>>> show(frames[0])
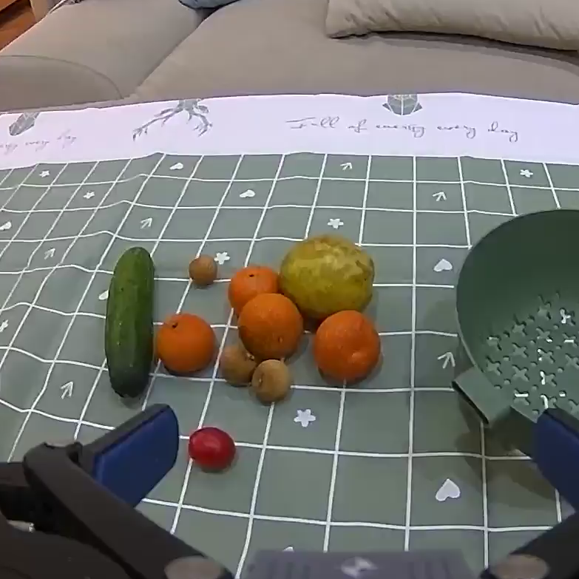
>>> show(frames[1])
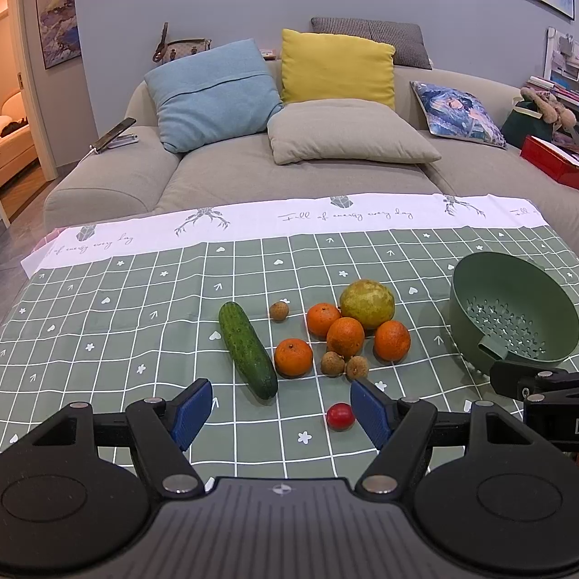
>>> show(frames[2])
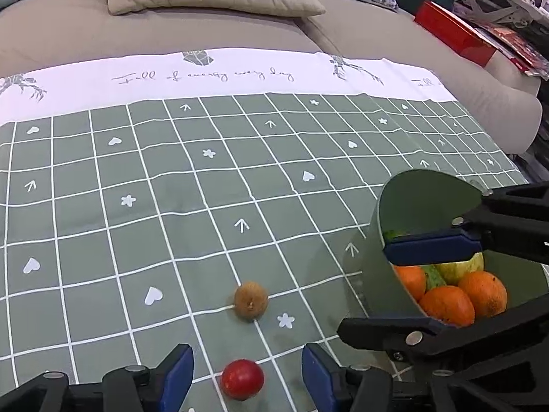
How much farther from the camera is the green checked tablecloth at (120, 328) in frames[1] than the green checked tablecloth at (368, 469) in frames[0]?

11.5 cm.

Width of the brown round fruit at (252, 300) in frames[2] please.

About 2.7 cm.

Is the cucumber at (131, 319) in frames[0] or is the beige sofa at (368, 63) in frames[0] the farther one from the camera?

The beige sofa.

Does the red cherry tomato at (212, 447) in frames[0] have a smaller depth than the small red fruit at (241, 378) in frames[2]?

No.

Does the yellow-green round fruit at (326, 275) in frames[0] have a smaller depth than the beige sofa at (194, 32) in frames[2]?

Yes.

